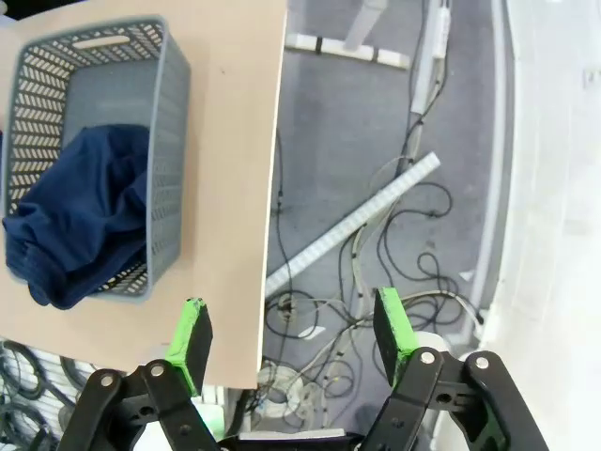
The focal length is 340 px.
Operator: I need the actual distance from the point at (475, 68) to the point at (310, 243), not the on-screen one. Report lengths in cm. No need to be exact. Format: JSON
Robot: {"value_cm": 108}
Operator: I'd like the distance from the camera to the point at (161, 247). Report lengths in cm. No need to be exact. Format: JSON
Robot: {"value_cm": 36}
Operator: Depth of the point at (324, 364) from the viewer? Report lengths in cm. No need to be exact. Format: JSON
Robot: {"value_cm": 148}
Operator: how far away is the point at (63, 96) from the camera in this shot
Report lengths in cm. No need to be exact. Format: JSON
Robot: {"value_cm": 39}
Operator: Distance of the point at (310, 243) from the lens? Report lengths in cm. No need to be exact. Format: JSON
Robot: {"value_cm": 139}
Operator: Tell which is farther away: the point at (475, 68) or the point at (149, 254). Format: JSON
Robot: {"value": "point at (475, 68)"}
